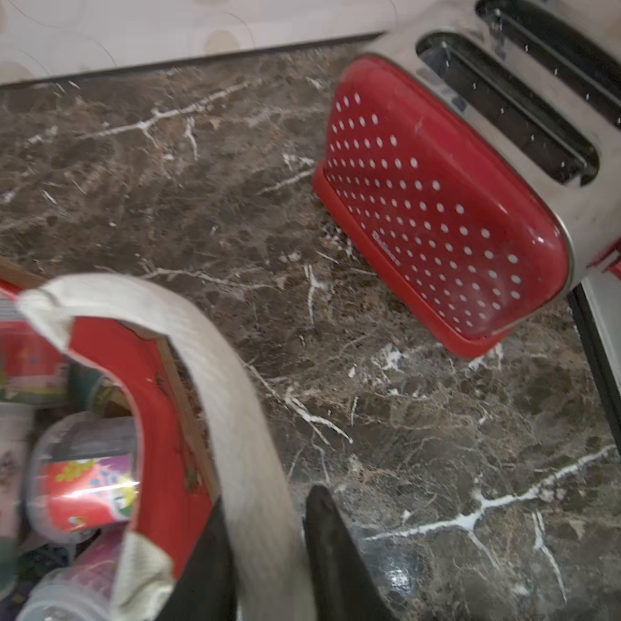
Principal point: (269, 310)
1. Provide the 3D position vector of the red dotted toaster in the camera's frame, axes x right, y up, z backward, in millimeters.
[131, 68, -273]
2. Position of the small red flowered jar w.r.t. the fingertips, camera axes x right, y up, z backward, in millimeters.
[-109, -41, -98]
